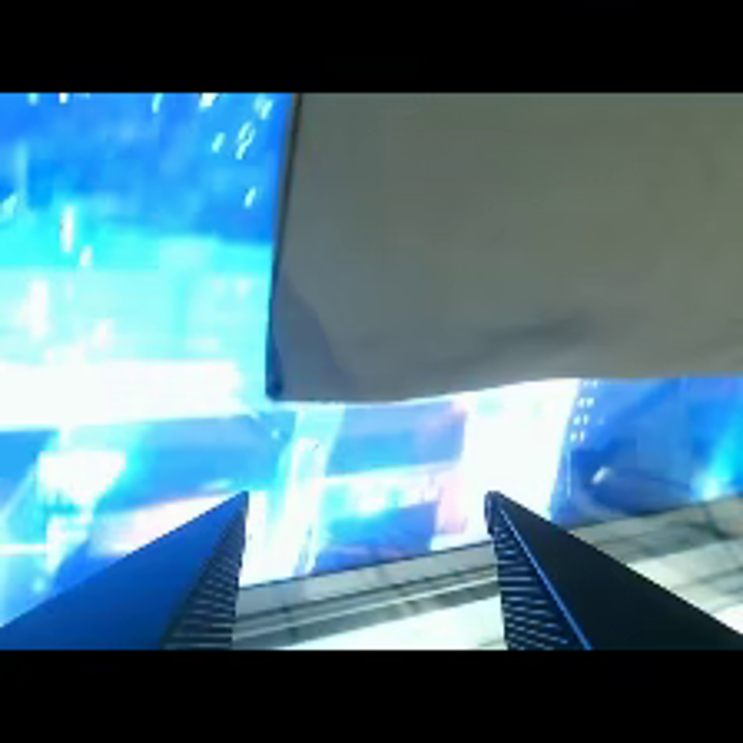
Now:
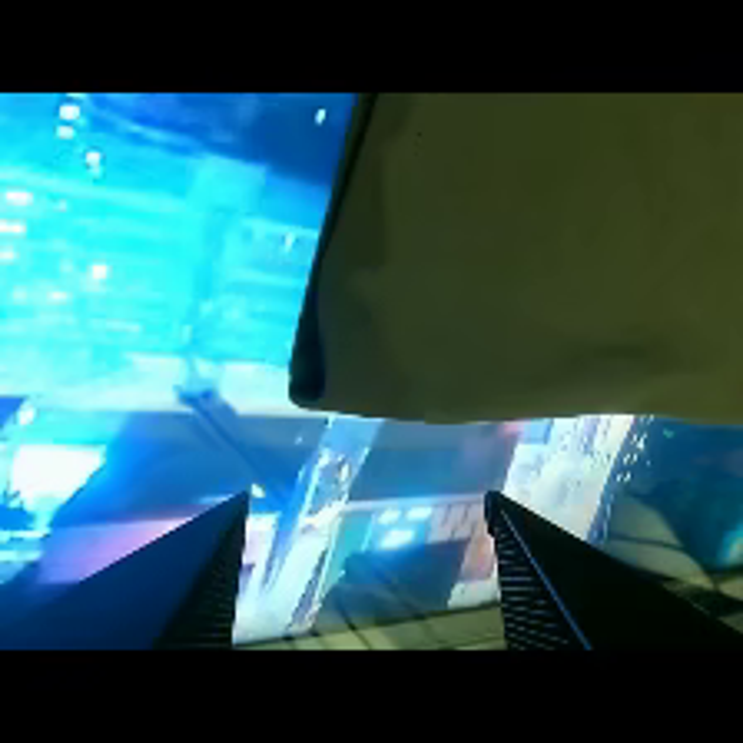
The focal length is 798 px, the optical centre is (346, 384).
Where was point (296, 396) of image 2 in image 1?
[274, 395]
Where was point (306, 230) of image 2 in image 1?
[261, 279]
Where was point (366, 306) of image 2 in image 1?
[316, 325]
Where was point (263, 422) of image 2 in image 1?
[252, 417]
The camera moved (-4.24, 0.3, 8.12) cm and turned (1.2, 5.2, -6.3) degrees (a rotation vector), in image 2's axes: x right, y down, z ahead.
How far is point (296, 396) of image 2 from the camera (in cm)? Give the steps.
In image 1: (274, 395)
Lens distortion: small
Corrected for the turn = (274, 395) rotated by (-1.2, -5.2, 6.3) degrees = (199, 400)
Shift in x = 199 - 296 = -97 px
Pixels from centre = 199 - 346 = -147 px
Depth = (focal length · move right - pixels from centre · move ahead) / shift = (798 · (-4.24) - (-147) · 8.12) / (-97) = (-3383.52 - (-1193.64)) / (-97) = -2189.88 / (-97) = 22.6 cm
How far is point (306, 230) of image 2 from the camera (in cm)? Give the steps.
In image 1: (261, 279)
Lens distortion: small
Corrected for the turn = (261, 279) rotated by (-1.2, -5.2, 6.3) degrees = (199, 282)
Shift in x = 199 - 306 = -107 px
Pixels from centre = 199 - 346 = -147 px
Depth = (focal length · move right - pixels from centre · move ahead) / shift = (798 · (-4.24) - (-147) · 8.12) / (-107) = (-3383.52 - (-1193.64)) / (-107) = -2189.88 / (-107) = 20.5 cm
